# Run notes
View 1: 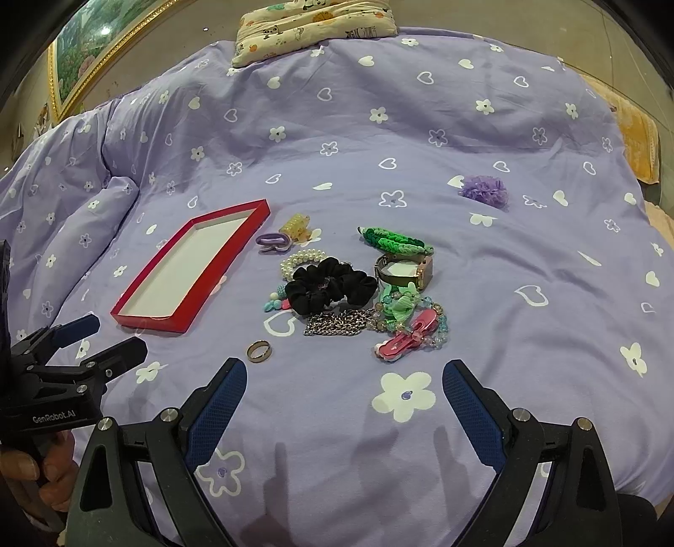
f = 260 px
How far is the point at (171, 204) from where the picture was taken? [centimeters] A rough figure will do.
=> 58 centimeters
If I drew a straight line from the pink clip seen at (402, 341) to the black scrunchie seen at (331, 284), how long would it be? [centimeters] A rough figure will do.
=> 9 centimeters
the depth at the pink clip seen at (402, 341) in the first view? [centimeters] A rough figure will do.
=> 20 centimeters
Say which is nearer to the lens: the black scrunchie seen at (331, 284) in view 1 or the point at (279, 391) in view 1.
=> The point at (279, 391) in view 1
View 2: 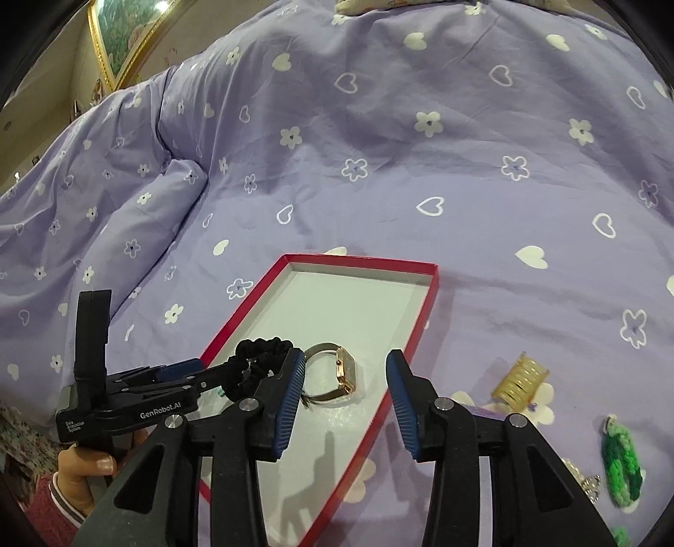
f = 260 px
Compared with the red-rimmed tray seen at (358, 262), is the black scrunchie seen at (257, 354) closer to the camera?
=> Yes
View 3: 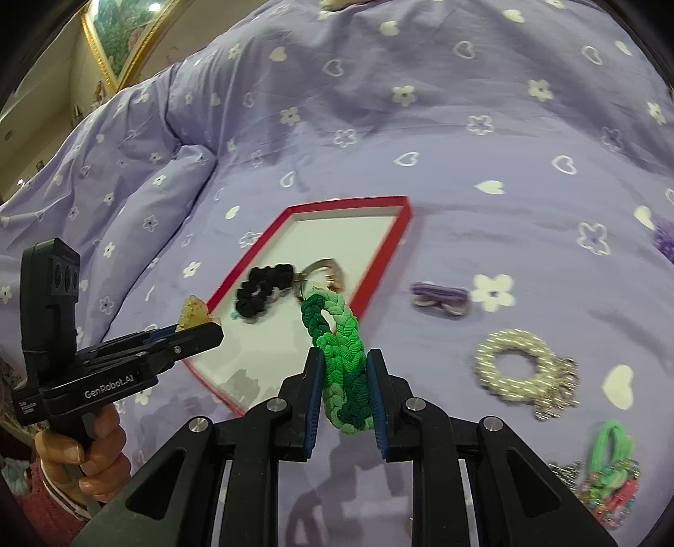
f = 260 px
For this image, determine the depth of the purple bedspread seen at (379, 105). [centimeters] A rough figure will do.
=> 37 centimeters
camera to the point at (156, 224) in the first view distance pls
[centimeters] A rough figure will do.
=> 55 centimeters
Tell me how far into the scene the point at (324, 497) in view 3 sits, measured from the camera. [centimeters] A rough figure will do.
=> 13 centimeters
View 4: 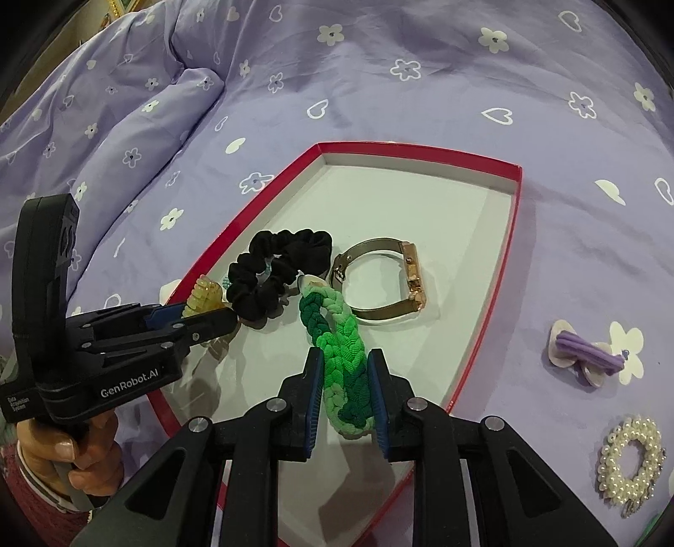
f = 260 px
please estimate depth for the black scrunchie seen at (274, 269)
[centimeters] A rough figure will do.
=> 17 centimeters
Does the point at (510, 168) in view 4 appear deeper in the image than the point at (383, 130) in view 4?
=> No
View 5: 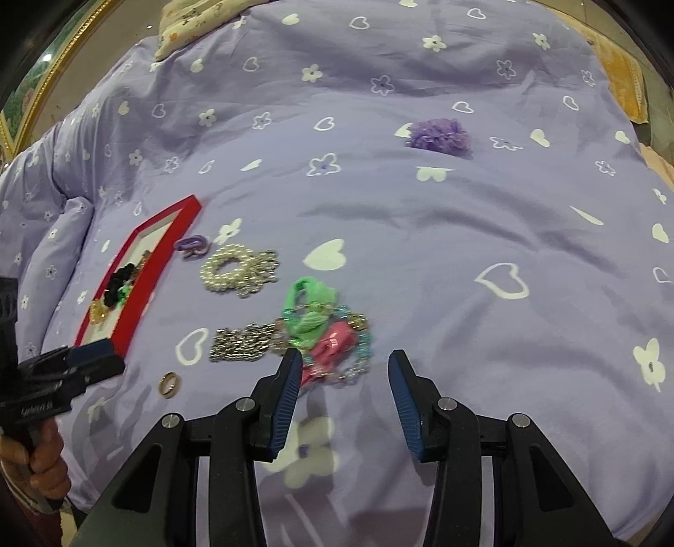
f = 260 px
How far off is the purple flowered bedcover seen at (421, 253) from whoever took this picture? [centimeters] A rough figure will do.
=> 19 centimeters
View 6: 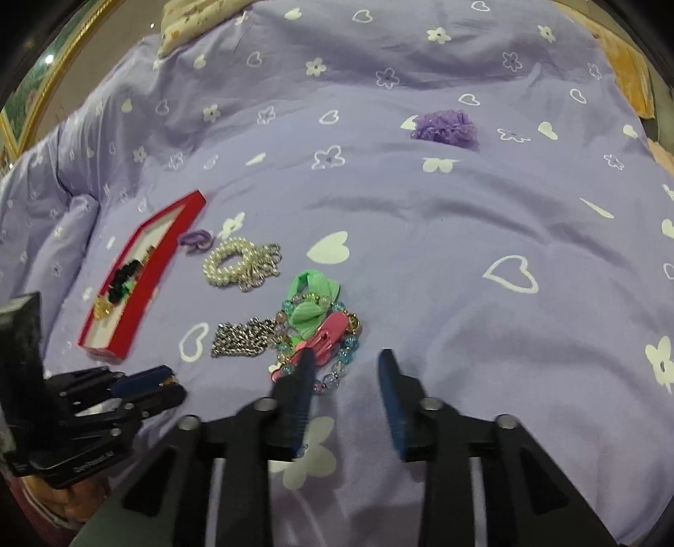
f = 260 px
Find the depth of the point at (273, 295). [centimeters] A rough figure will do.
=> 20 centimeters
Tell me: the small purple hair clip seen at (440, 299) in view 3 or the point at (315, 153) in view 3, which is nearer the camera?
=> The small purple hair clip seen at (440, 299) in view 3
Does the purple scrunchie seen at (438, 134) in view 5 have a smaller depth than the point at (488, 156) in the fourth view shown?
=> No
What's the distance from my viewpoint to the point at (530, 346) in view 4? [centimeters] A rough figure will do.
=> 11 centimeters
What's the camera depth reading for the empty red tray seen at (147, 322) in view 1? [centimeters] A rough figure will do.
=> 27 centimeters
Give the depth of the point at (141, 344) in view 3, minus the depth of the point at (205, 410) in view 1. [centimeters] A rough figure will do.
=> 10 centimeters
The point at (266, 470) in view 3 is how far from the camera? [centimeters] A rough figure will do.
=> 5 centimeters
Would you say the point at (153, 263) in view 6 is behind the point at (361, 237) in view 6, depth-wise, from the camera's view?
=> Yes
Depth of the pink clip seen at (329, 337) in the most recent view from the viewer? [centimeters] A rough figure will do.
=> 14 centimeters
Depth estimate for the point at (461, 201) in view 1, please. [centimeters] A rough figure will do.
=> 34 centimeters
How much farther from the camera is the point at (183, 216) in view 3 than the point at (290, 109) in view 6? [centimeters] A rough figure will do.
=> 22 centimeters
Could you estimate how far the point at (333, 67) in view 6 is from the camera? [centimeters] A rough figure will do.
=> 36 centimeters
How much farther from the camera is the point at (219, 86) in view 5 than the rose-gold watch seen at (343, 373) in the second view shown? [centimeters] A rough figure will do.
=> 19 centimeters
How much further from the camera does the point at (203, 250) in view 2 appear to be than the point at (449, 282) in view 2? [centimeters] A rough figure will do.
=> 22 centimeters
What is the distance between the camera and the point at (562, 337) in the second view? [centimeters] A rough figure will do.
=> 16 centimeters
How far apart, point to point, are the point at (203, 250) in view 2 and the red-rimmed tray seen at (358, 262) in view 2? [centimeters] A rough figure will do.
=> 35 centimeters
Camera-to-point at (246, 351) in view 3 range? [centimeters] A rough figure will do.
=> 27 centimeters
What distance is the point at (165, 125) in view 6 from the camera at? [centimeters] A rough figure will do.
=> 41 centimeters
